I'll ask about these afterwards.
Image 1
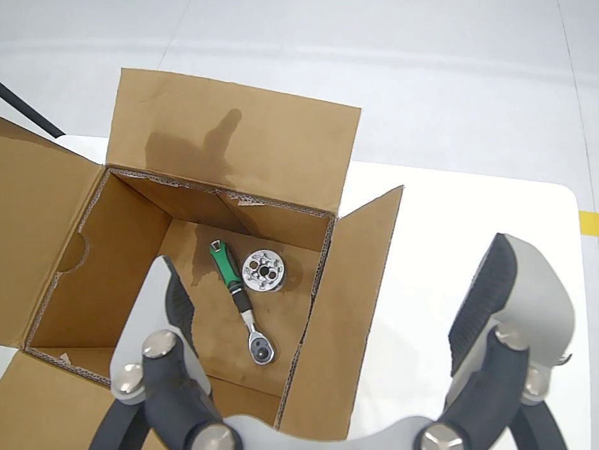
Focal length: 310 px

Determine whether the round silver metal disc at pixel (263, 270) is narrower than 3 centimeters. No.
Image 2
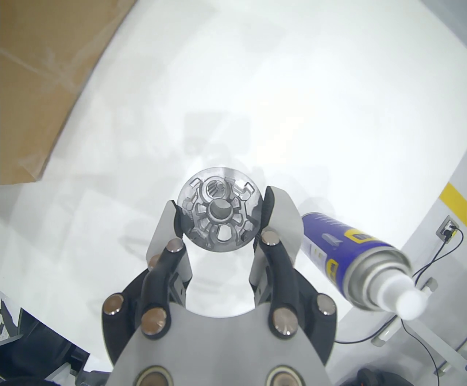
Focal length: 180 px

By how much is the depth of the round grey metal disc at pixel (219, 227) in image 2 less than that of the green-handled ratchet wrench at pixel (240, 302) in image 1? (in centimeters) 33.4 centimeters.
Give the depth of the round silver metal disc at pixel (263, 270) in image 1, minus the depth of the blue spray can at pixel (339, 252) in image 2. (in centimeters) 31.2 centimeters.
